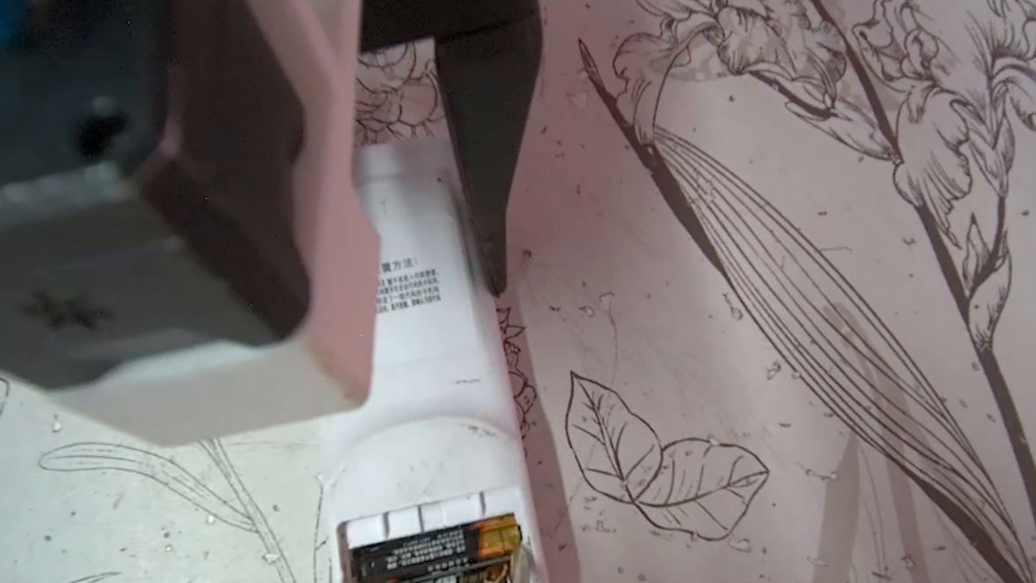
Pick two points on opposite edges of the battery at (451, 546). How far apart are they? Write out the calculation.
True size: about 4.4 cm
Edges: (354, 573), (519, 528)
Apparent size = sqrt((519 - 354)^2 + (573 - 528)^2) = 171 px
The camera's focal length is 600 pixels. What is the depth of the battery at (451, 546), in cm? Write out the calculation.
Distance from the camera = focal length * true size / apparent size = 600 * 4.4 / 171 = 15.4 cm
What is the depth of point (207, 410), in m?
0.068
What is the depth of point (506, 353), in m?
0.189
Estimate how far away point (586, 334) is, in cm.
19.2
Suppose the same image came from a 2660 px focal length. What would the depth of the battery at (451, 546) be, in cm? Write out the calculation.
Distance from the camera = focal length * true size / apparent size = 2660 * 4.4 / 171 = 68.4 cm
